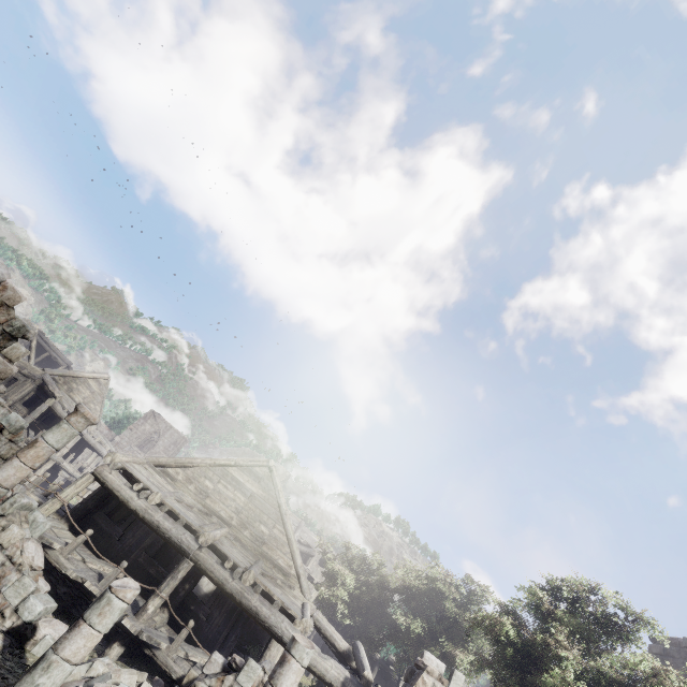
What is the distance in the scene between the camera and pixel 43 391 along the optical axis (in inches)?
935

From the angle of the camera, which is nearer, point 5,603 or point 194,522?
point 5,603

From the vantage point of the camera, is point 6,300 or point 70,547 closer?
point 6,300

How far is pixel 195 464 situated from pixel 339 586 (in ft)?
43.8

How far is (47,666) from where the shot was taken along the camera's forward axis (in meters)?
5.72

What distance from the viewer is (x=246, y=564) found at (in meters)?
11.8

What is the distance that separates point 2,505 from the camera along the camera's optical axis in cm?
870

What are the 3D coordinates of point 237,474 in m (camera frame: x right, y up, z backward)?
(-4.59, -5.71, -14.91)

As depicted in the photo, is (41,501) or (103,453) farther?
(103,453)

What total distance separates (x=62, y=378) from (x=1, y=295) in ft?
72.9

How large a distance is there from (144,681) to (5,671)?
2.52 m

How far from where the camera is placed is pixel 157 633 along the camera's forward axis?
382 inches

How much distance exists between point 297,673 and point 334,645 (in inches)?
300

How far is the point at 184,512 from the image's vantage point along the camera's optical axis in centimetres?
1205

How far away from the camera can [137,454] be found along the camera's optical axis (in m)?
40.0

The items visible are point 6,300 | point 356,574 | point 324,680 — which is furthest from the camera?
point 356,574

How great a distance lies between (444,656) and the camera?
18750 millimetres

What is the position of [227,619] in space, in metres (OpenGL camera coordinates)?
(-4.07, -9.65, -11.99)

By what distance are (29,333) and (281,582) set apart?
11225mm

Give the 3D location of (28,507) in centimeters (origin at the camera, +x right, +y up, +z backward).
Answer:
(-838, -436, -914)

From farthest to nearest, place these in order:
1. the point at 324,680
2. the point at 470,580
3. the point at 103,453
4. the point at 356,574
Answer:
the point at 103,453, the point at 356,574, the point at 470,580, the point at 324,680

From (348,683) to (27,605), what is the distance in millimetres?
8637

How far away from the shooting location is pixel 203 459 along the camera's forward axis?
1490cm
